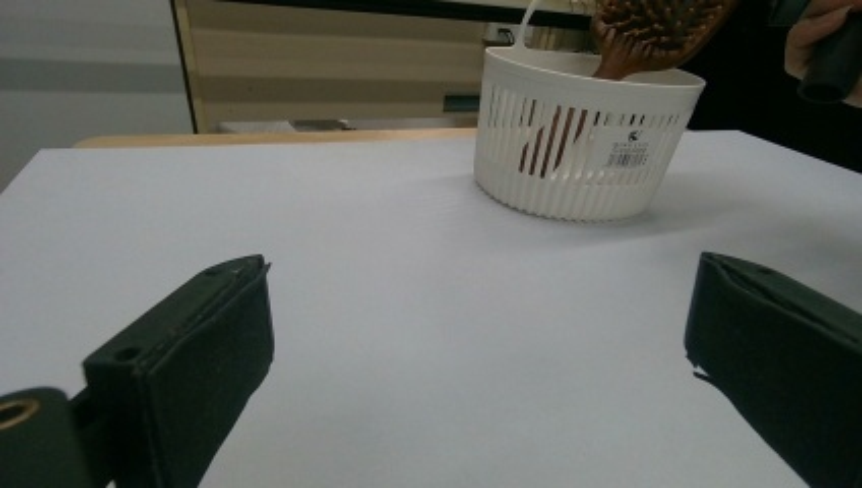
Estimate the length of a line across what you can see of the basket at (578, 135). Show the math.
True span ≈ 14.3 cm
Opposite edges: (482, 82), (663, 170)
Apparent span = √((663 - 482)² + (170 - 82)²) = 201 px
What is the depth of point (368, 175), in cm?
36.2
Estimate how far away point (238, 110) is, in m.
1.33
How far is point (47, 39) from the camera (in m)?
1.05
